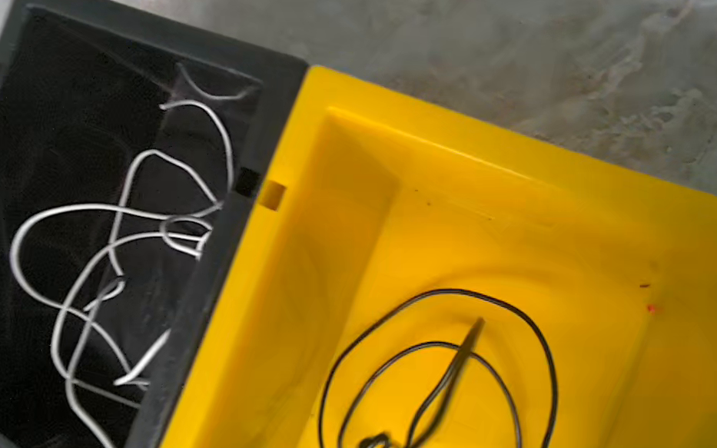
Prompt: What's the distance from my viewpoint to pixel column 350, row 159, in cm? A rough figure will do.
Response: approx. 16 centimetres

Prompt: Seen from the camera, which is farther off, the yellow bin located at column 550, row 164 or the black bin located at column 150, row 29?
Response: the black bin

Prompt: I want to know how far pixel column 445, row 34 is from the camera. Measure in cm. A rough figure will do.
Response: approx. 21 centimetres

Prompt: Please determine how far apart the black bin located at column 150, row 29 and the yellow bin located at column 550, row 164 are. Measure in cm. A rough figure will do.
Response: approx. 12 centimetres

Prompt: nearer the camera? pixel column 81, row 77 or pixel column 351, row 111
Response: pixel column 351, row 111

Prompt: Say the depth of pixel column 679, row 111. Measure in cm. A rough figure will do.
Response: approx. 18 centimetres

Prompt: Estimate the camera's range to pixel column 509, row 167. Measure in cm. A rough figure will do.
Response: approx. 12 centimetres

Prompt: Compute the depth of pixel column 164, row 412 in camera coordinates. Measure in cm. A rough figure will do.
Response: approx. 14 centimetres

